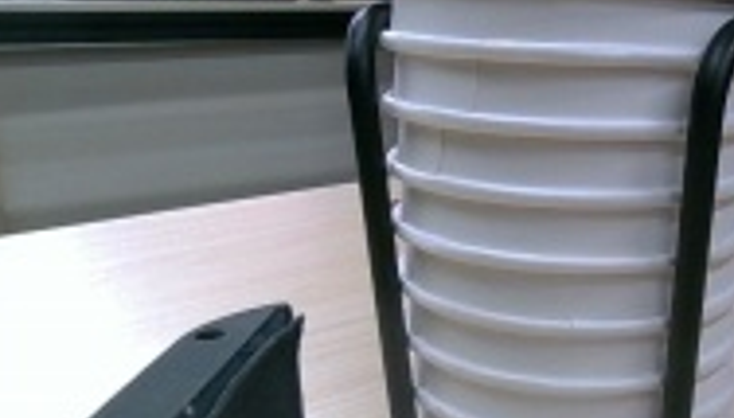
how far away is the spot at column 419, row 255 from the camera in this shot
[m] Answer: Roughly 0.192 metres.
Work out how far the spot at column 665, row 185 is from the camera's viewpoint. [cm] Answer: It's roughly 16.4 centimetres from the lens.
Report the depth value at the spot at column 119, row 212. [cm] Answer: 154.7 centimetres from the camera.
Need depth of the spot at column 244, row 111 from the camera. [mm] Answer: 1609 millimetres, roughly.
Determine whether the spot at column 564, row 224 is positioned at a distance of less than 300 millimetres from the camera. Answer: yes
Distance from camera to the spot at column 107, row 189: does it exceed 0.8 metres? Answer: yes
